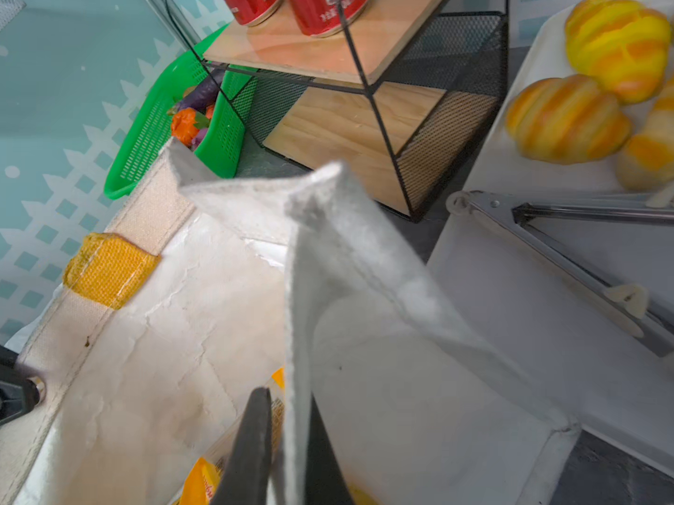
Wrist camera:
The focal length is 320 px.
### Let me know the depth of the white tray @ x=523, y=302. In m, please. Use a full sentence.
In camera coordinates, the white tray @ x=523, y=302 has a depth of 0.270 m.

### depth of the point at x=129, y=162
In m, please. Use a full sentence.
The point at x=129, y=162 appears at a camera distance of 0.536 m.

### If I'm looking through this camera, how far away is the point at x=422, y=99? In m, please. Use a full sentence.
Measured from the camera, the point at x=422, y=99 is 0.394 m away.

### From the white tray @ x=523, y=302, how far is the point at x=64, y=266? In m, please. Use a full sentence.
A straight line from the white tray @ x=523, y=302 to the point at x=64, y=266 would be 0.786 m long.

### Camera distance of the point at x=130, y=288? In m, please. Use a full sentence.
The point at x=130, y=288 appears at a camera distance of 0.166 m.

